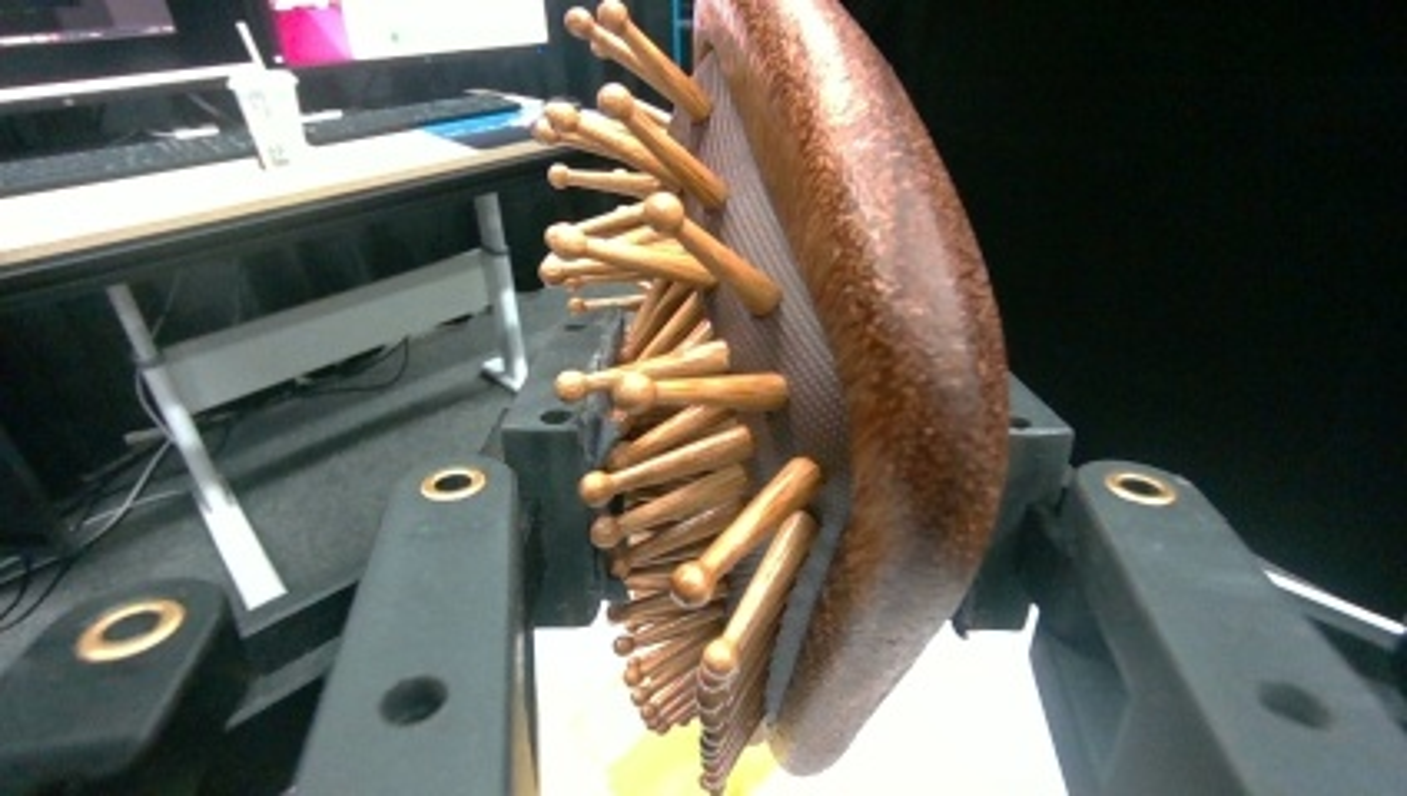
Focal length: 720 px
Can you estimate how wide the cup actually is?
[A] 8.1 cm
[B] 13.5 cm
Answer: [A]
Find which of the wooden hairbrush and the cup lies farther from the camera.
[A] the cup
[B] the wooden hairbrush
Answer: [A]
